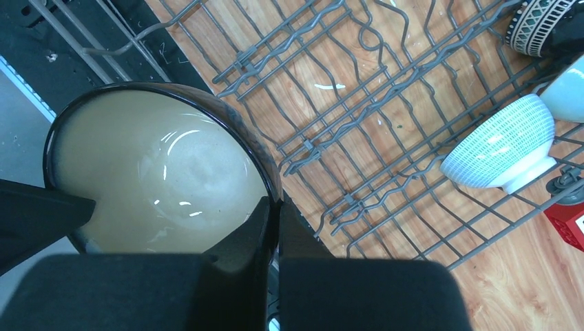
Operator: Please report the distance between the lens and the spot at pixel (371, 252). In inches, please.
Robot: 15.4
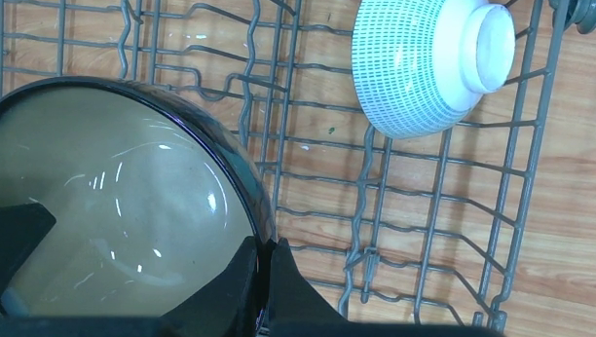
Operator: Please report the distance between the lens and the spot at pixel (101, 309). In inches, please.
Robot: 6.9
